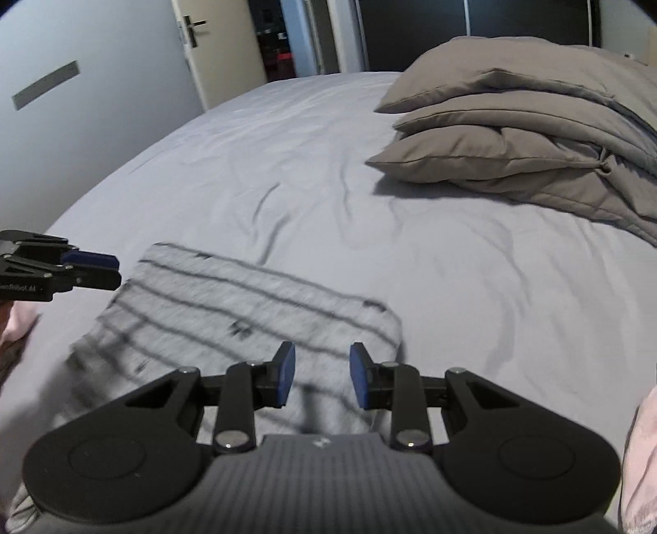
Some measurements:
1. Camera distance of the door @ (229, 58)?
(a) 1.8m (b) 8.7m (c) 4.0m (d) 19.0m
(a)
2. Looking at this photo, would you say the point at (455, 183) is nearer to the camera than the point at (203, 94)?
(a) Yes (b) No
(a)
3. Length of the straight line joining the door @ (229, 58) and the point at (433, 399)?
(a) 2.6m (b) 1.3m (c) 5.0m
(a)
